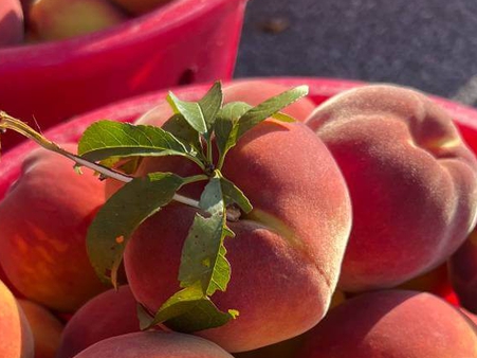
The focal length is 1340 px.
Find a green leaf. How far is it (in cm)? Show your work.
Location: (127, 218)
Endpoints: (90, 262), (166, 173)
Span in pixels = √((166 − 90)² + (262 − 173)²) = 117 px
Real span ≈ 3.2 cm
Depth = focal length × real span / span in pixels = 1340 × 3.2 / 117 = 36.6 cm
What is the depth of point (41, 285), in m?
0.471
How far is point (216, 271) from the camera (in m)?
0.357
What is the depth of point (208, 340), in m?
0.390
